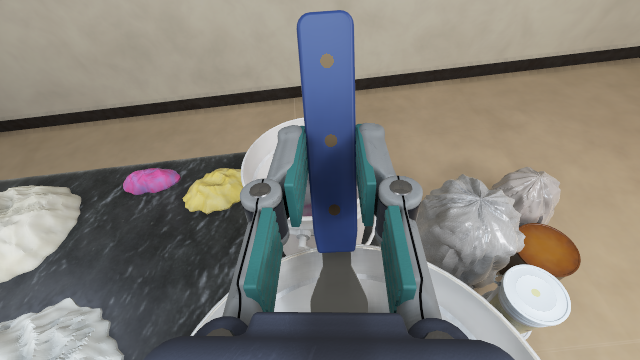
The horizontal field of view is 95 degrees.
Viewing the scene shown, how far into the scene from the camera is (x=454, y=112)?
1953mm

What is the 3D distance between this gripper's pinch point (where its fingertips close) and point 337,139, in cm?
1.2

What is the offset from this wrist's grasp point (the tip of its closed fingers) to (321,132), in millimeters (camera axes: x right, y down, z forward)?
(-5, -14, 1)

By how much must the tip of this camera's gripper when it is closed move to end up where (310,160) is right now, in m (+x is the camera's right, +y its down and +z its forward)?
(-0.010, -0.002, 0.005)

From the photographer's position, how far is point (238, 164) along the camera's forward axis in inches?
22.33

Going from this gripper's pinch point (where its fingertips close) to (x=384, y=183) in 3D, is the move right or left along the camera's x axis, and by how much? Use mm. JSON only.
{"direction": "right", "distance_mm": 18}

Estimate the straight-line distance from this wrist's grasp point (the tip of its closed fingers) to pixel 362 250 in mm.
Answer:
83

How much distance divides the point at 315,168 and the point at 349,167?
0.054 ft

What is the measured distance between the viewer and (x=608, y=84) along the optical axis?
2010 mm

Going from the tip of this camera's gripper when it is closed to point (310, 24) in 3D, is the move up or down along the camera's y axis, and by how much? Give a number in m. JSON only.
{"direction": "up", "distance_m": 0.058}

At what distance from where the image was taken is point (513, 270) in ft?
2.76

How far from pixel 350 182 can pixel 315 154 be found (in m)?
0.02

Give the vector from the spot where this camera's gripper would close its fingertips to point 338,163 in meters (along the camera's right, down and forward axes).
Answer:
(0.004, 0.000, 0.005)

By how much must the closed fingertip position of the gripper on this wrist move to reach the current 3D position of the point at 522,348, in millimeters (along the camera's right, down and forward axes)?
(100, 95, 16)

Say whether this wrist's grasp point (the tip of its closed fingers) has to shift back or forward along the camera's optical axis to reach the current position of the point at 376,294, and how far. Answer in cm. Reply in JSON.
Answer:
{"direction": "forward", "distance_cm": 10.1}

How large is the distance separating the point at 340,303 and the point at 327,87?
0.12m

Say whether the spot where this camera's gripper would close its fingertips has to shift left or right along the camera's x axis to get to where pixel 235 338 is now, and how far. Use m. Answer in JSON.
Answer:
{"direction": "left", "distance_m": 0.021}

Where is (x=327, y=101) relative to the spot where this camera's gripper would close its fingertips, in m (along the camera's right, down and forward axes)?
(-0.002, -0.028, -0.003)

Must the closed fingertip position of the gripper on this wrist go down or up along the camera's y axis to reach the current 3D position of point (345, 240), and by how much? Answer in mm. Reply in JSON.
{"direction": "down", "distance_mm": 39}

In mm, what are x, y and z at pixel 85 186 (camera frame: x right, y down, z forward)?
(-451, 13, 562)
